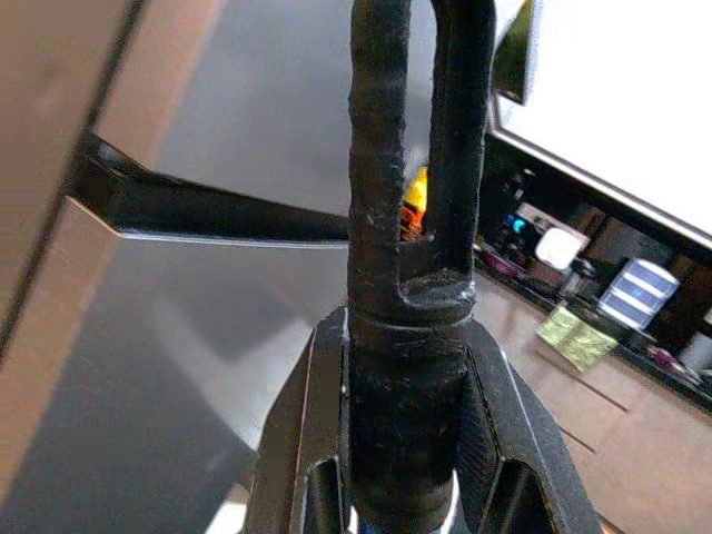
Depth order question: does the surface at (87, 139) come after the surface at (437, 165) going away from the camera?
Yes.
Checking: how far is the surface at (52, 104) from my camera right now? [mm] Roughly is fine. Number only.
310
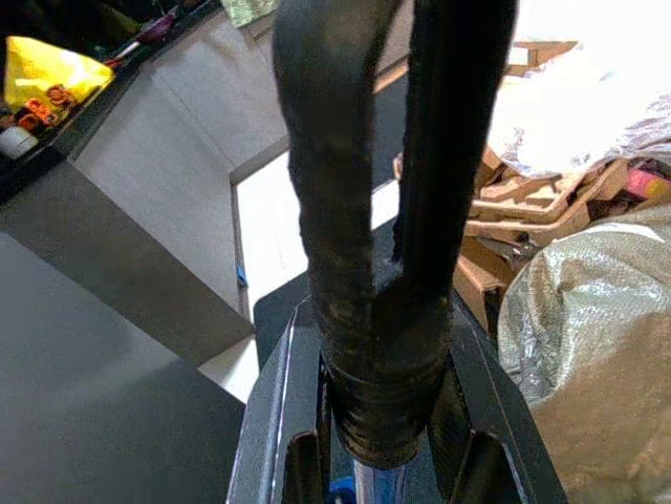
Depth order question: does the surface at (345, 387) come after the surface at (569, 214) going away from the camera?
No.
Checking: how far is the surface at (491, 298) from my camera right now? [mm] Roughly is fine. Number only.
821
